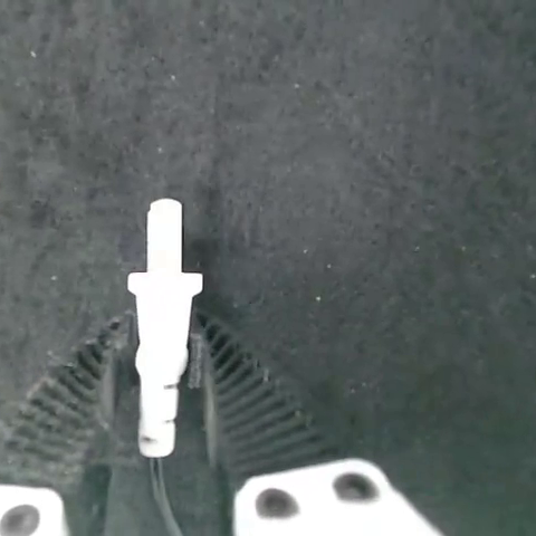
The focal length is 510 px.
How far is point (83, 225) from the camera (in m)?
0.12
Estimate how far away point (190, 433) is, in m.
0.13
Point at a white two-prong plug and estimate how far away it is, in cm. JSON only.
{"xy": [163, 285], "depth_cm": 10.9}
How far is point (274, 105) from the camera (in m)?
0.12
